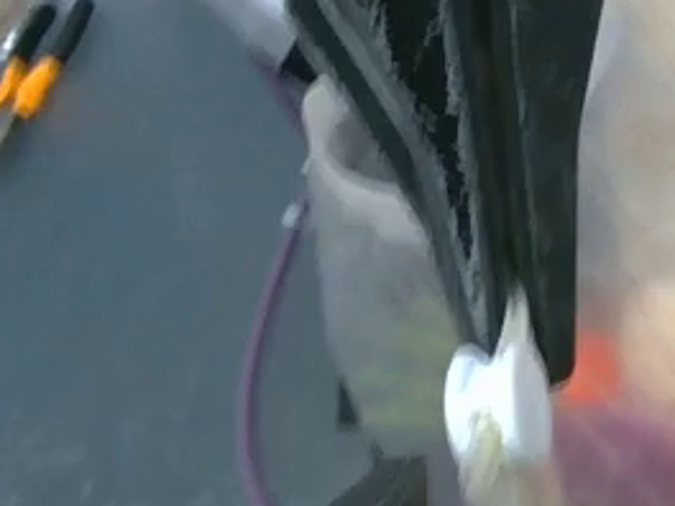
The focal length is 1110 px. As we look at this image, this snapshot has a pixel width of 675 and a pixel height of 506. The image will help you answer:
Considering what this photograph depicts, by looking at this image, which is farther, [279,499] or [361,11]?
[279,499]

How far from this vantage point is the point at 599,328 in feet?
0.631

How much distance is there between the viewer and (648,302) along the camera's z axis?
20.5cm

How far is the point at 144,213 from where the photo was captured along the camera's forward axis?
0.667 m

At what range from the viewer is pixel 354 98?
0.175 meters

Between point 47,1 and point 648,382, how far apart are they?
71.5 centimetres

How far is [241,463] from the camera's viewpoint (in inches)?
21.06

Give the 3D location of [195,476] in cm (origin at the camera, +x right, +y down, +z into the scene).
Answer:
(-6.2, 10.4, 54.9)

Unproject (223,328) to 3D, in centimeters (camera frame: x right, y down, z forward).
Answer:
(-5.3, 3.7, 58.6)

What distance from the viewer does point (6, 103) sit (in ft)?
2.579

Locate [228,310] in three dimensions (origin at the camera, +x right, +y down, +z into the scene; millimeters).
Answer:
(-51, 29, 589)

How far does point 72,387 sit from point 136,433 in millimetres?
62

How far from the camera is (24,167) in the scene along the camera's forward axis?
757 mm

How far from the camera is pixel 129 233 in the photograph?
0.666 meters

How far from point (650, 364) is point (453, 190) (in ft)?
0.231

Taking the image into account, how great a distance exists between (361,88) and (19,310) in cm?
54.7

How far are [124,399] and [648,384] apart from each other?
0.439 m

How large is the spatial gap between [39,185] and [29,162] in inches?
1.04

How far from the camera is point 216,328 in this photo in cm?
58.9
